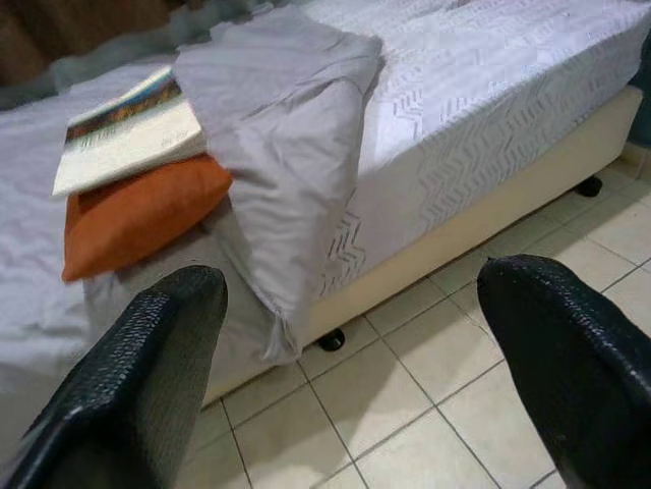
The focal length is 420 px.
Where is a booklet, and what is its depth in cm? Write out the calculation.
Position in the image: (145, 129)
Edges: (61, 159), (190, 107)
Size in pixels = √((190 − 61)² + (159 − 107)²) = 139 px
Physical size ≈ 20.1 cm
Distance from the camera = focal length × physical size ÷ size in pixels = 420 × 20.1 ÷ 139 = 60.7 cm
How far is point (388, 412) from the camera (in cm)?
80.7
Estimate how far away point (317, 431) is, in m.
0.811
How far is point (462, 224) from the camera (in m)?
0.855
